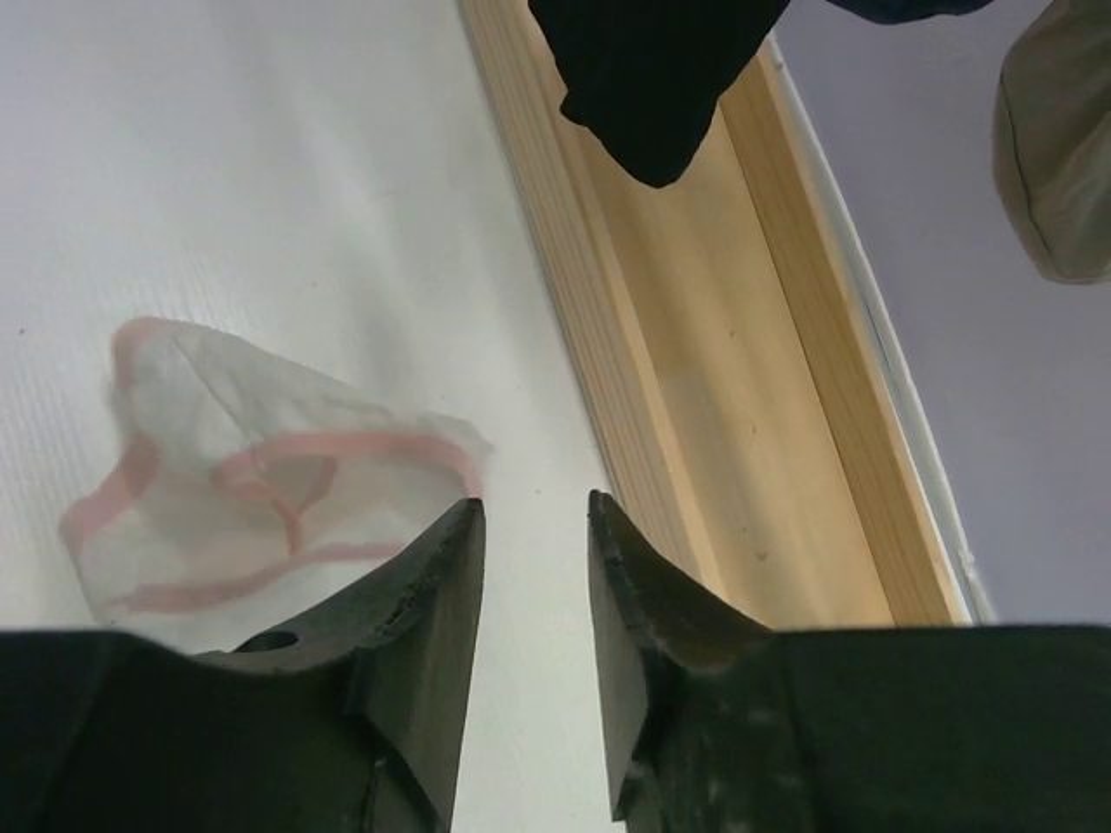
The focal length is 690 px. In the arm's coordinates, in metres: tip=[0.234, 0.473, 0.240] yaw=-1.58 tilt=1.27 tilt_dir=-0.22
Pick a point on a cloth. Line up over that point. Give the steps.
Cloth: at (264, 486)
Spot straight below the gripper: (303, 589)
Offset right in the picture ≈ -0.022 m
Offset up in the picture ≈ 0.045 m
Picture right, in the arm's axes = (cos(yaw), sin(yaw)) = (cos(-1.58), sin(-1.58)) = (-0.009, -1.000)
Picture up, in the arm's axes = (-sin(yaw), cos(yaw)) = (1.000, -0.009)
Move = offset right · picture right + offset up · picture up = -0.022 · (-0.009, -1.000) + 0.045 · (1.000, -0.009) = (0.045, 0.022) m
New position = tip + move = (0.234, 0.473) + (0.045, 0.022) = (0.279, 0.495) m
Length of the move = √(0.045² + 0.022²) = 0.050 m
Lined up before moving (within 0.02 m)? 0.050 ≥ 0.02, so no
